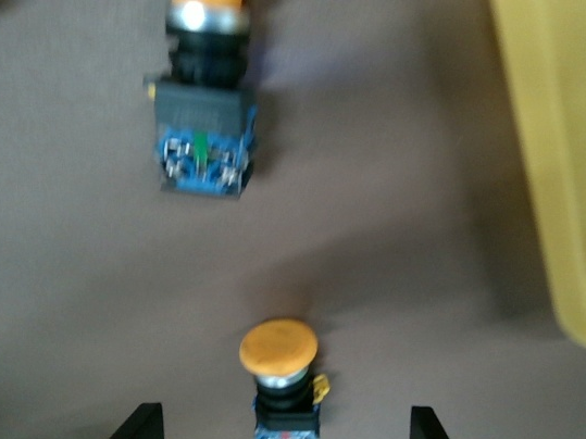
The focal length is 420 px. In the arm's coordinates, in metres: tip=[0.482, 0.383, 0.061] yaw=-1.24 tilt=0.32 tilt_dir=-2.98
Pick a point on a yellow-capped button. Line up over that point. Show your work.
Yellow-capped button: pixel (281, 347)
Where the gripper would land: (300, 350)
Gap right in the image ≈ -0.009 m
Gap up in the image ≈ 0.001 m
Image right, in the arm's axes = (cos(yaw), sin(yaw)) = (cos(-1.24), sin(-1.24)) = (0.325, -0.946)
Image up, in the arm's axes = (-sin(yaw), cos(yaw)) = (0.946, 0.325)
Move = gap right × image right + gap up × image up = -0.009 × (0.325, -0.946) + 0.001 × (0.946, 0.325) = (-0.002, 0.009) m
Goal = tip + move = (0.482, 0.383) + (-0.002, 0.009) = (0.480, 0.392) m
Distance to move = √((-0.002)² + 0.009²) = 0.009 m
Already lined up (within 0.02 m)? 0.009 < 0.02, so yes
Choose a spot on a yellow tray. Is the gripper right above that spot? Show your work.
Yellow tray: pixel (583, 59)
Where the gripper would land: (300, 350)
Gap right in the image ≈ 0.112 m
Gap up in the image ≈ 0.126 m
Image right, in the arm's axes = (cos(yaw), sin(yaw)) = (cos(-1.24), sin(-1.24)) = (0.325, -0.946)
Image up, in the arm's axes = (-sin(yaw), cos(yaw)) = (0.946, 0.325)
Move = gap right × image right + gap up × image up = 0.112 × (0.325, -0.946) + 0.126 × (0.946, 0.325) = (0.156, -0.065) m
Goal = tip + move = (0.482, 0.383) + (0.156, -0.065) = (0.638, 0.318) m
Distance to move = √(0.156² + (-0.065)²) = 0.169 m
Lined up (within 0.02 m)? 0.169 ≥ 0.02, so no
